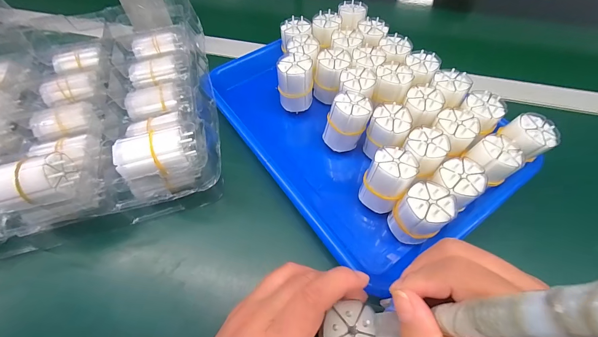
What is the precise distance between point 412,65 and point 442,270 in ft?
0.80

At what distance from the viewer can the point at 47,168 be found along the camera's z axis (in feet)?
0.75

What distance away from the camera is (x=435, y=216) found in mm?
225

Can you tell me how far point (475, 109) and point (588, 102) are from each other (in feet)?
3.19

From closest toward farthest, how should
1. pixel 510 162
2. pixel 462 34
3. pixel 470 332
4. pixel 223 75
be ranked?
pixel 470 332 → pixel 510 162 → pixel 223 75 → pixel 462 34

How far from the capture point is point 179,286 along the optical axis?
25.4 cm

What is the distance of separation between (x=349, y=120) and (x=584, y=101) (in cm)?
107.6

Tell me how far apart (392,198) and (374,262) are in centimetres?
6.0

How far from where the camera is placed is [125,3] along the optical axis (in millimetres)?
391

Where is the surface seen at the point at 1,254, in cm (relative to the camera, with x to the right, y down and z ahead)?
(-28.6, 8.3, 27.1)

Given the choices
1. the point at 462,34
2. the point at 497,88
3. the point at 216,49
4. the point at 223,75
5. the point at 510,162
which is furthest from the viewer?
the point at 462,34

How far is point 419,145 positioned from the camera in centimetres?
25.5

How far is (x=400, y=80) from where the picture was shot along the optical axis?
299 millimetres

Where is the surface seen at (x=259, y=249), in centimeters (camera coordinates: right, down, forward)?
(-4.0, 8.1, 28.2)

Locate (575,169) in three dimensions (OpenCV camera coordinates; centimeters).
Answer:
(88.7, 0.5, 90.1)

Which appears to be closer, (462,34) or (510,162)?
(510,162)

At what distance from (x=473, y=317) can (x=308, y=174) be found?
210 millimetres

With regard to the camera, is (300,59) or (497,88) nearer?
(300,59)

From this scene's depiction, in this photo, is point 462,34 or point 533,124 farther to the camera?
point 462,34

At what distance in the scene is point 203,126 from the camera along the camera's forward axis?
0.983 ft

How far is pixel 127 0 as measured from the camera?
38.4 centimetres

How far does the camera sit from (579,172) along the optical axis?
2.920 ft

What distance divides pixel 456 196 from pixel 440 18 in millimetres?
1500
